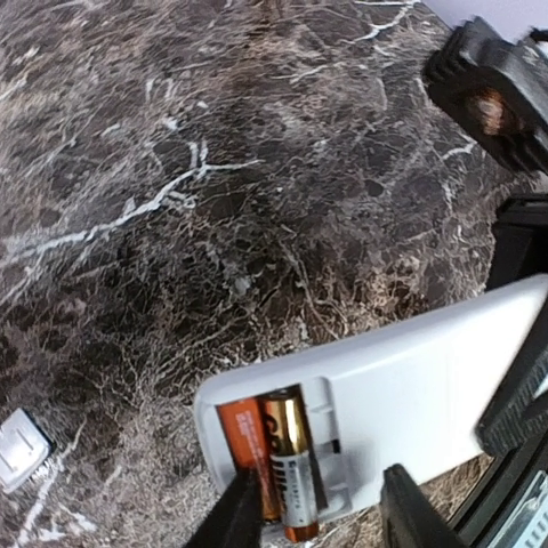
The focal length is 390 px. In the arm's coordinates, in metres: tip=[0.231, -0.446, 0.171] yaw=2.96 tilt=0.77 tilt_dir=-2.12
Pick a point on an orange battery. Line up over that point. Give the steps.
Orange battery: at (239, 416)
Going straight down, the gripper lands at: (319, 481)
Gap right in the image ≈ -0.022 m
Gap up in the image ≈ 0.019 m
Image right, in the arm's axes = (cos(yaw), sin(yaw)) = (cos(2.96), sin(2.96)) = (-0.984, 0.181)
Image up, in the arm's axes = (-sin(yaw), cos(yaw)) = (-0.181, -0.984)
Move = gap right × image right + gap up × image up = -0.022 × (-0.984, 0.181) + 0.019 × (-0.181, -0.984) = (0.018, -0.023) m
Target = tip + move = (0.231, -0.446) + (0.018, -0.023) = (0.249, -0.469) m
Distance to move = √(0.018² + (-0.023)²) = 0.029 m
Lined up already (within 0.02 m)? 0.029 ≥ 0.02, so no
